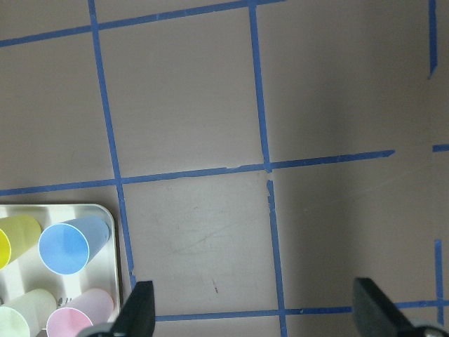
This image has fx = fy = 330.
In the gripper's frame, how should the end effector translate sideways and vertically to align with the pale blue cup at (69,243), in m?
Move the gripper 0.26m left and 0.10m down.
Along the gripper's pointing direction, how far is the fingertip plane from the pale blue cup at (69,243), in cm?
Roughly 34cm ahead of the tips.
